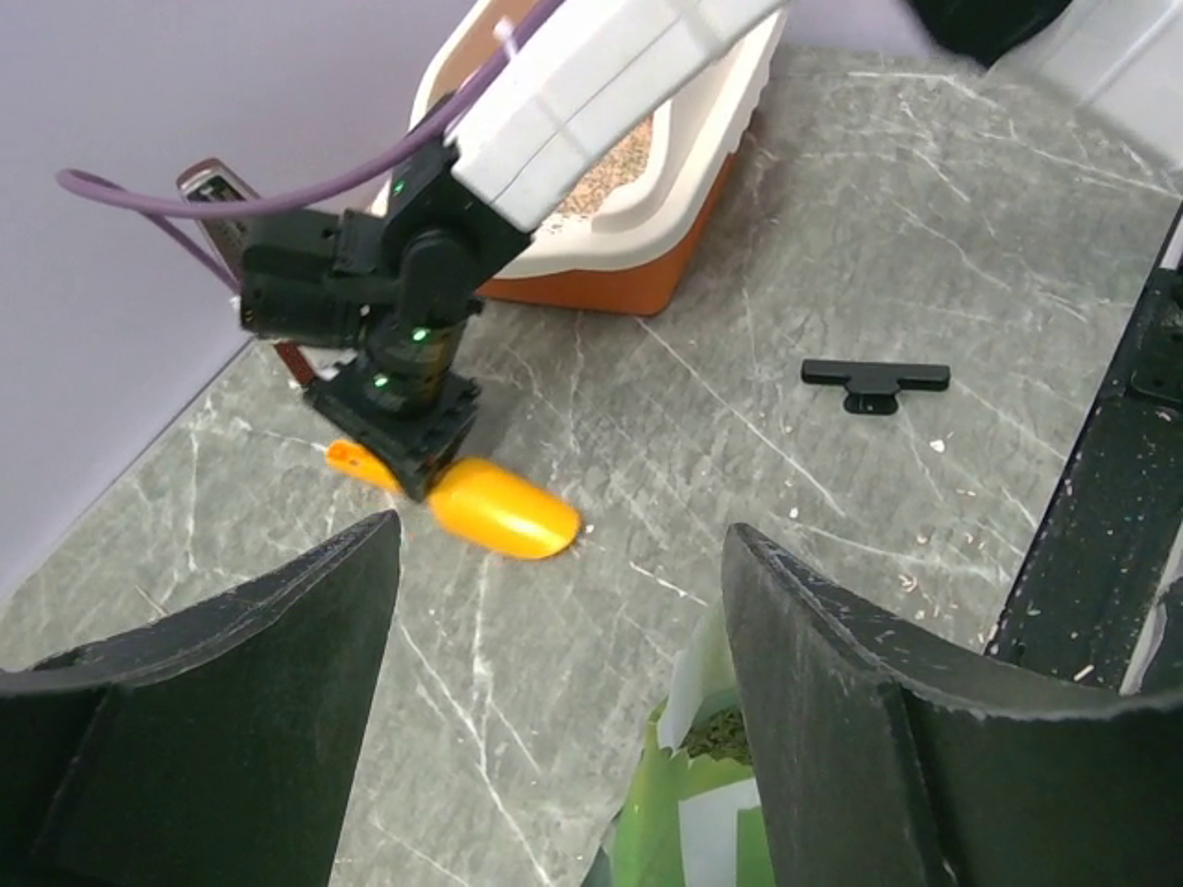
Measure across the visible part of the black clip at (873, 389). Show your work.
Real span ~ 3.8 cm
Endpoints: (873, 415), (875, 363)
Span in the image = sqrt((875 - 873)**2 + (415 - 363)**2) = 52 px
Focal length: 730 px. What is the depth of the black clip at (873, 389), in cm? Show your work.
Depth = focal length * real span / span in the image = 730 * 3.8 / 52 = 53.3 cm
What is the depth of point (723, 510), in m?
0.500
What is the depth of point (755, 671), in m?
0.119
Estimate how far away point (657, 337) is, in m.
0.604
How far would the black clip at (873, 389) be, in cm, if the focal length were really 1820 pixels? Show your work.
Depth = focal length * real span / span in the image = 1820 * 3.8 / 52 = 133.0 cm
